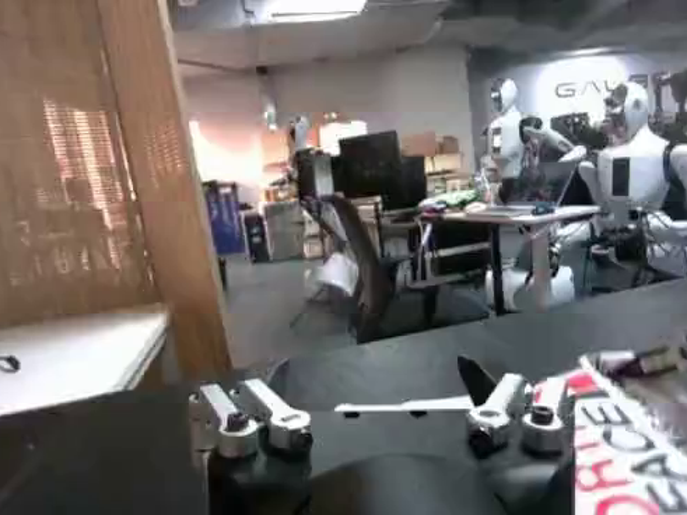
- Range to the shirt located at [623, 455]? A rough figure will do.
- 33 centimeters
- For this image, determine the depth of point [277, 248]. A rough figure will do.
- 632 centimeters
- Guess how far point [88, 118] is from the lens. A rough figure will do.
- 130 centimeters
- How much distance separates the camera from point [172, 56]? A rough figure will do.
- 99 centimeters
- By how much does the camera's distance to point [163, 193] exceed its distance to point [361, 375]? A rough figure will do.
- 61 centimeters
